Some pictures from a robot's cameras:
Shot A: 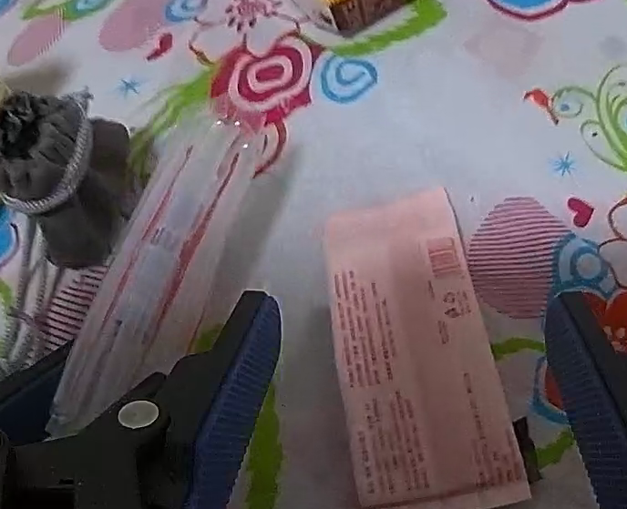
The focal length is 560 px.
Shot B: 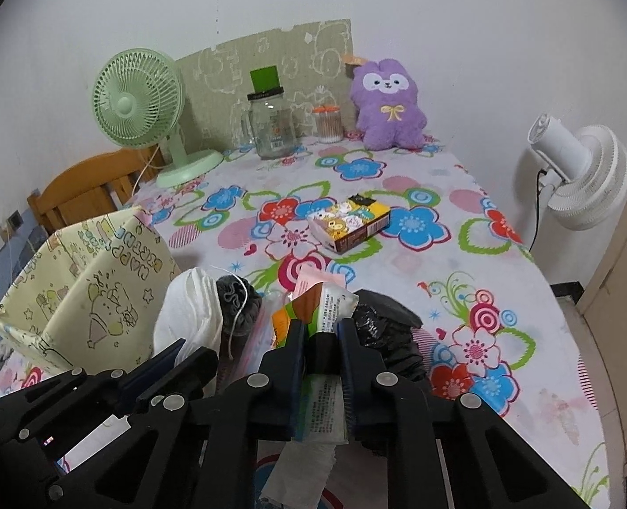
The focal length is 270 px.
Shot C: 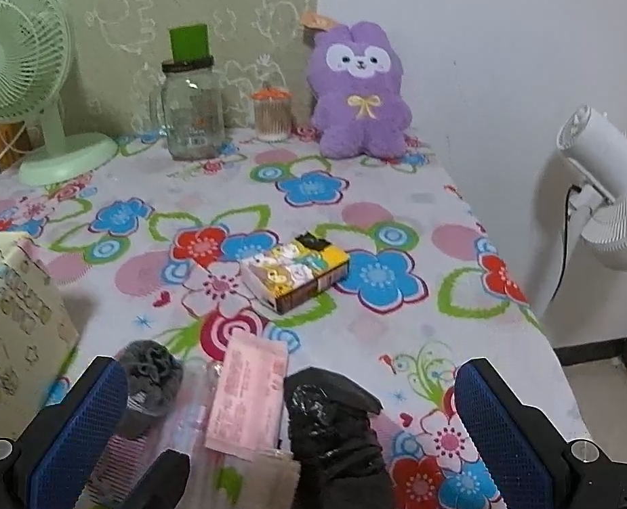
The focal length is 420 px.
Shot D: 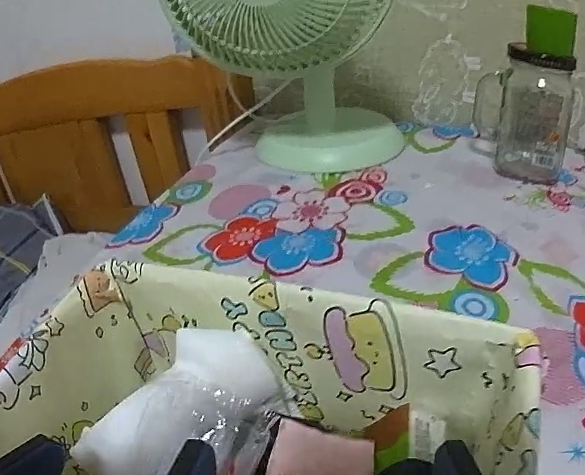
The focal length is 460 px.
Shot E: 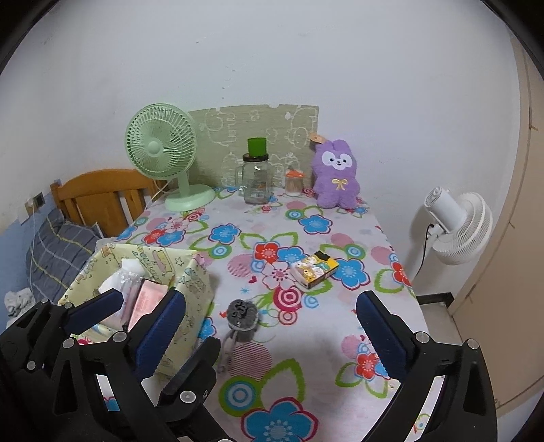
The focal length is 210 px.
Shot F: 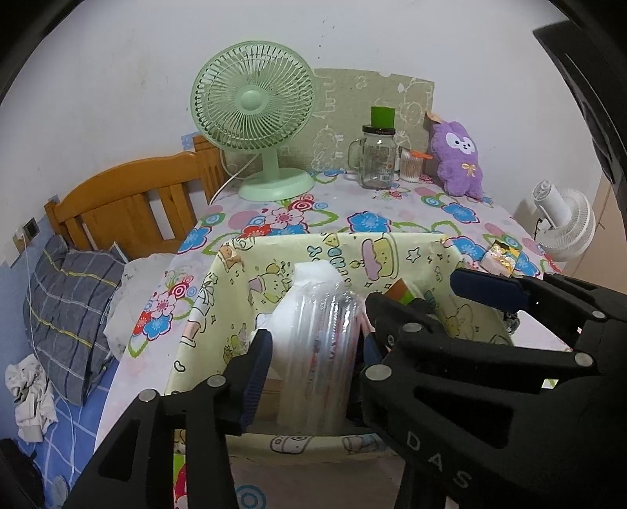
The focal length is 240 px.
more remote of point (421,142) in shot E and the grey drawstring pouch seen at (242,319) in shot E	Point (421,142) in shot E.
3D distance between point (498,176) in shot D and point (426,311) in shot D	14 inches.
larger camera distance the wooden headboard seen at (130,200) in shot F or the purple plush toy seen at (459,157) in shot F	The wooden headboard.
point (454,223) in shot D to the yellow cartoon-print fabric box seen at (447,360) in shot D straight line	10 inches.
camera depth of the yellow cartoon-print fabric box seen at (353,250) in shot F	8 inches.
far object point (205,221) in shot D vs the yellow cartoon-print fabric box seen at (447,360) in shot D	Point (205,221) in shot D.
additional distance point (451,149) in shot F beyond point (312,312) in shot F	12 inches.
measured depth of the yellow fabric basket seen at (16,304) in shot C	8 inches.
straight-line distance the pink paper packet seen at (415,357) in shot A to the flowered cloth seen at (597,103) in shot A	4 inches.
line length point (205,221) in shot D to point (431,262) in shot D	8 inches.
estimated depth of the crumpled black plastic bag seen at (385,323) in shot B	5 inches.
